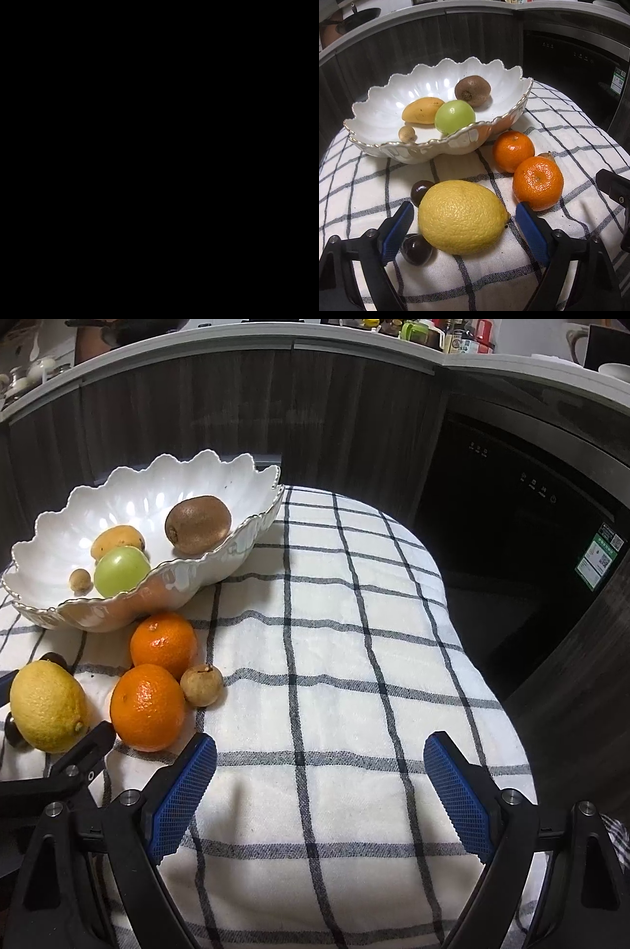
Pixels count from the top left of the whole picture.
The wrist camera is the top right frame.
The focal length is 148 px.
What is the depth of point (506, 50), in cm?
62.4
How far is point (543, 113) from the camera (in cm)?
22.5
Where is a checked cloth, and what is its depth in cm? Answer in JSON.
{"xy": [466, 276], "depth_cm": 9.3}
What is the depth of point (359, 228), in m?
0.121
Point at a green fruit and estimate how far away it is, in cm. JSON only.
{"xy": [454, 117], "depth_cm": 15.2}
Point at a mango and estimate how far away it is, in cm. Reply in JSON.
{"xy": [422, 110], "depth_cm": 19.0}
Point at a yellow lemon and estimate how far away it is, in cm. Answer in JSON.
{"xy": [463, 216], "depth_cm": 8.0}
